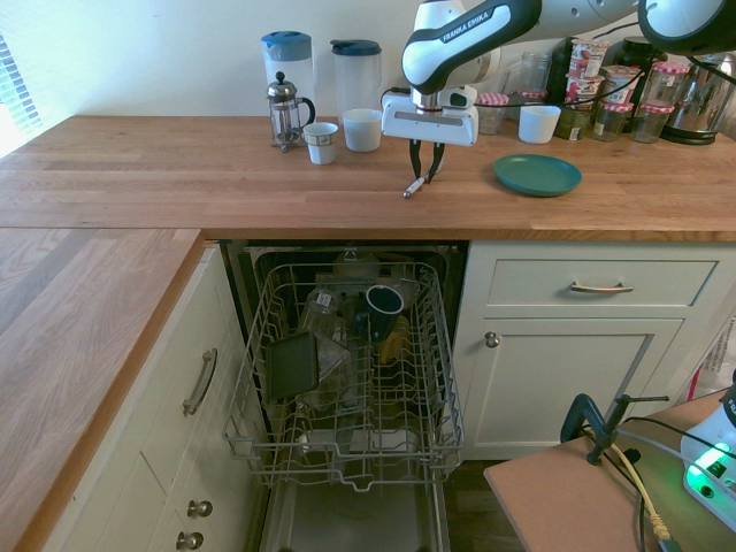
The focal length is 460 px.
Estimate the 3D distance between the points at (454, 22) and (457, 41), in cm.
2.7
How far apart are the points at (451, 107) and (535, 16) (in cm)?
29.8
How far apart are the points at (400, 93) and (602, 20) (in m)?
0.423
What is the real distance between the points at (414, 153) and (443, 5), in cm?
28.4
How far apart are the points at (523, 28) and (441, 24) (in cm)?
23.5
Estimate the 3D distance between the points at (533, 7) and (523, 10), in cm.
1.1
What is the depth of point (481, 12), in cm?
62.9
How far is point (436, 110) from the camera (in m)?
0.897
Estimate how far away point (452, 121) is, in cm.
90.8
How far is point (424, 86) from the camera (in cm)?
74.6
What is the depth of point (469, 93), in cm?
87.2
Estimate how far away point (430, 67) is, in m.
0.717
